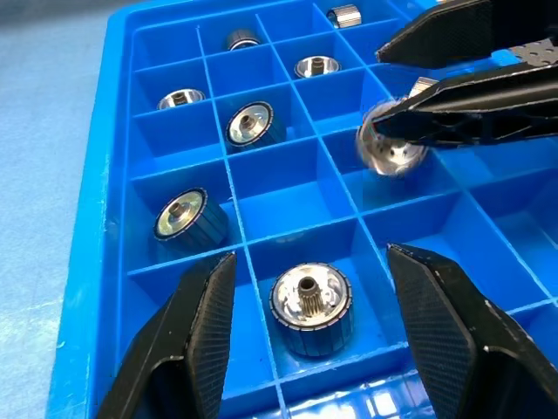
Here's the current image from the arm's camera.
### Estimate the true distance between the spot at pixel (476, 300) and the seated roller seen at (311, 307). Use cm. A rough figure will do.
About 8 cm apart.

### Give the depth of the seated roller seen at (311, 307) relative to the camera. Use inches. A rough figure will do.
I'd estimate 6 in.

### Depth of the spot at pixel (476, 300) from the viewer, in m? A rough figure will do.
It's roughly 0.07 m from the lens.

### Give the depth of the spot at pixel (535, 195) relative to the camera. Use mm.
Somewhere near 178 mm.

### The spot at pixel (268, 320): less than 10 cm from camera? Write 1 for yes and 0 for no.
0

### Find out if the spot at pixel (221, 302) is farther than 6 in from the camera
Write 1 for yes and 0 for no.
0

